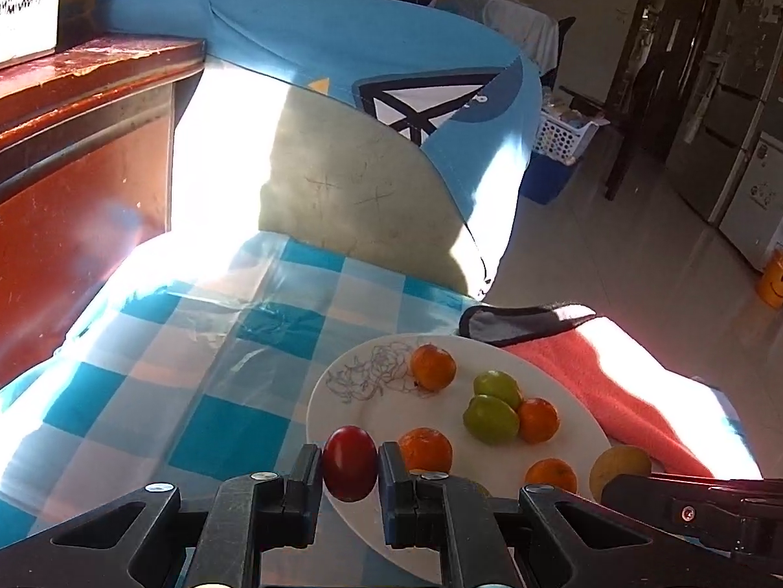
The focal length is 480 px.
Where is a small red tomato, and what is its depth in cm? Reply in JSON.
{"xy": [348, 459], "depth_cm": 14.0}
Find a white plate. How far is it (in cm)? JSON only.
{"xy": [366, 389], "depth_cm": 30.5}
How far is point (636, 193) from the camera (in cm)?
230.7
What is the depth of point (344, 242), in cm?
43.8
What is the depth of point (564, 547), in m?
0.069
